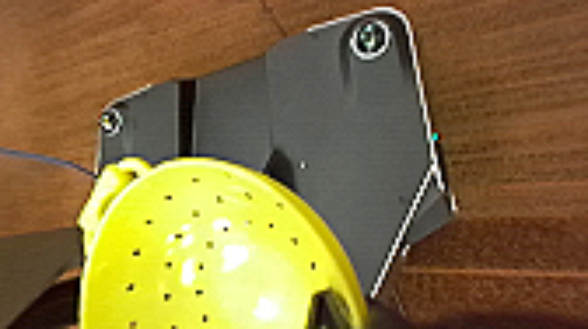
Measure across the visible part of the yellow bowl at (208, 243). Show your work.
Physical size ≈ 10.7 cm
Endpoints: (92, 243), (337, 243)
Apparent size = 337 - 92 = 245 px
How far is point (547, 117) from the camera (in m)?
0.55
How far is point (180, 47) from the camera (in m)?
0.85
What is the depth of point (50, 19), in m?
1.09
